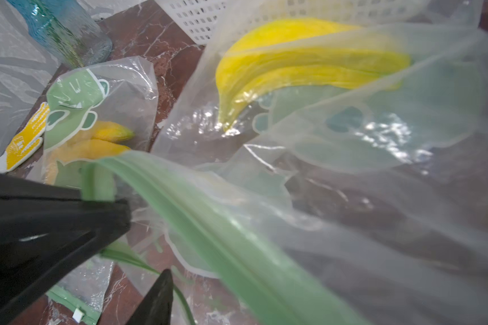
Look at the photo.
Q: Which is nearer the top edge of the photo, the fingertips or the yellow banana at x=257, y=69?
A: the yellow banana at x=257, y=69
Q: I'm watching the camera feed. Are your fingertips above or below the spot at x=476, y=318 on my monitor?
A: above
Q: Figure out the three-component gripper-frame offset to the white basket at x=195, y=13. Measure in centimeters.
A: 3.0 left; 14.5 up; 24.7 forward
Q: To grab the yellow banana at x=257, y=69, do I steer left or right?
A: right
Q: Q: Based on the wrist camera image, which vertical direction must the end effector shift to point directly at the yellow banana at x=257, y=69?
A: up
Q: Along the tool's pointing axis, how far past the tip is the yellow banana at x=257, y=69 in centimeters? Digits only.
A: 14.0
